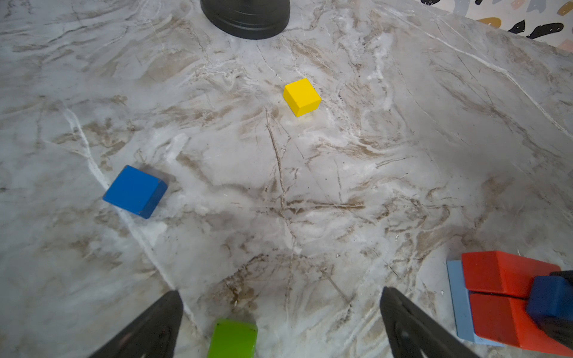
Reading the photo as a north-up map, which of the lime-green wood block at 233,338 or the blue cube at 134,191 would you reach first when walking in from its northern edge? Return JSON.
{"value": "the blue cube"}
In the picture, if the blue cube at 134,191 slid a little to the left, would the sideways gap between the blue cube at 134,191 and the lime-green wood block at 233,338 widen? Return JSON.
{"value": "yes"}
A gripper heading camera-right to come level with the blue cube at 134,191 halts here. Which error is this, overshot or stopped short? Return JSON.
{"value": "overshot"}
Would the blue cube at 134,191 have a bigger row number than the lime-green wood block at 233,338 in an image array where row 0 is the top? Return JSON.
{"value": "no"}
